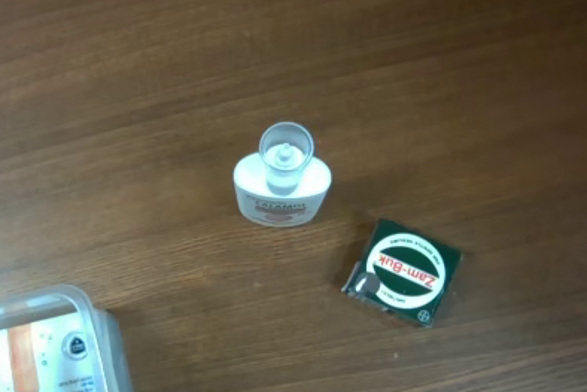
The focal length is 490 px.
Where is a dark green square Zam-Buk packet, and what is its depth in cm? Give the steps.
Location: (403, 272)
Endpoints: (364, 255), (444, 291)
Size in pixels = sqrt((444 - 364)**2 + (291 - 255)**2) = 88 px
True size ~ 6.2 cm
Depth = focal length * true size / size in pixels = 490 * 6.2 / 88 = 34.5 cm
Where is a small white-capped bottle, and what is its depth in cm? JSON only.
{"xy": [280, 176], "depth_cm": 28.8}
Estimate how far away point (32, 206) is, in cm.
42.3
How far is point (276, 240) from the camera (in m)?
0.40
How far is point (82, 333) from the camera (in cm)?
35.7
